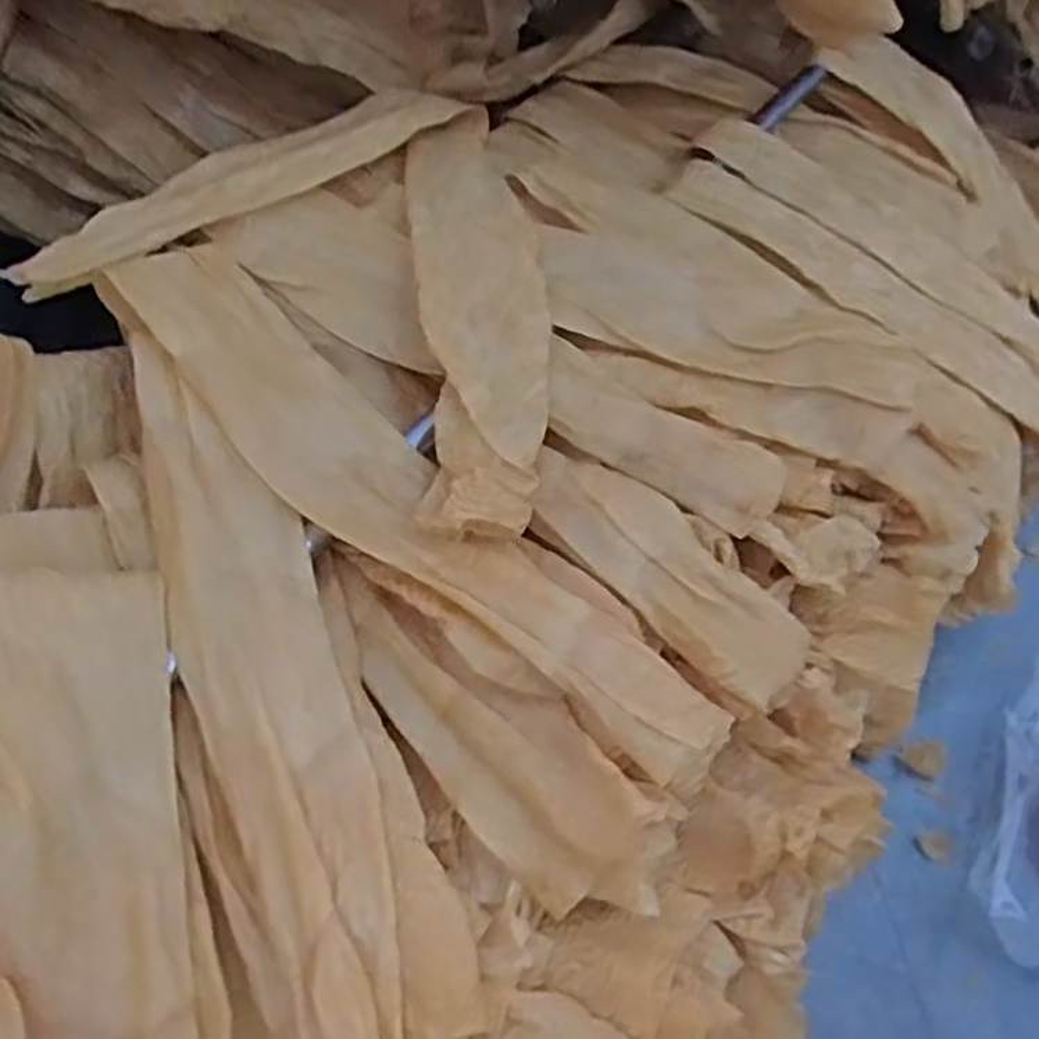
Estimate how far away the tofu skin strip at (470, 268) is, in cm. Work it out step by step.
Opposite edges: (472, 110), (526, 468)
True size ≈ 22.1 cm
Size in the image = √((526 − 472)² + (468 − 110)²) = 362 px
Focal length ≈ 920 px
Distance from the camera = focal length × true size / size in the image = 920 × 22.1 / 362 = 56.2 cm
